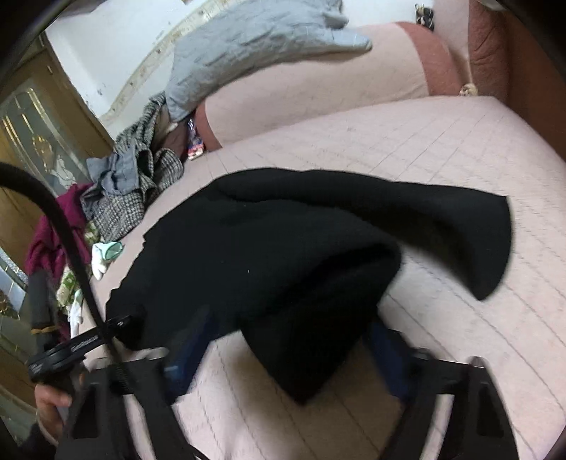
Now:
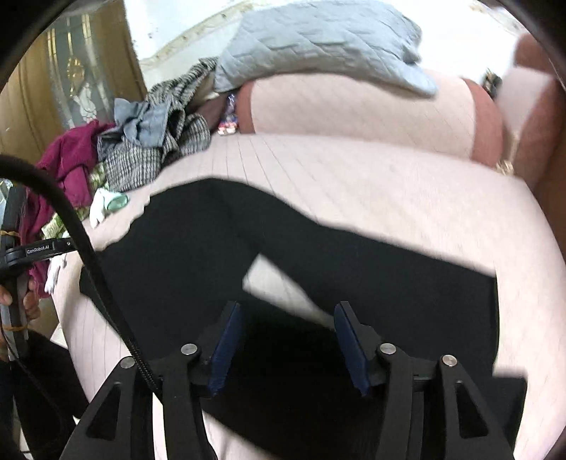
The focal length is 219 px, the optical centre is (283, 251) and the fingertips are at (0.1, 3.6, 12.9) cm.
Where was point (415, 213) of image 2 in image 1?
[382, 161]
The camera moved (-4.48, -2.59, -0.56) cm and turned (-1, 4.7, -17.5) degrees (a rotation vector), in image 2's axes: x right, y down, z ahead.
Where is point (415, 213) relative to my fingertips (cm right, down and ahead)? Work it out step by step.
Same point in image 1: (382, 161)
Lens distortion: too large to triangulate
Depth: about 24.2 cm
Right of the camera: about 16.9 cm
Down from the camera: about -5.0 cm
From the fingertips = (right, down, depth) - fingertips = (16.9, -5.0, 24.2) - (0.1, 3.6, 12.9) = (16.8, -8.6, 11.3) cm
Between the fingers? no
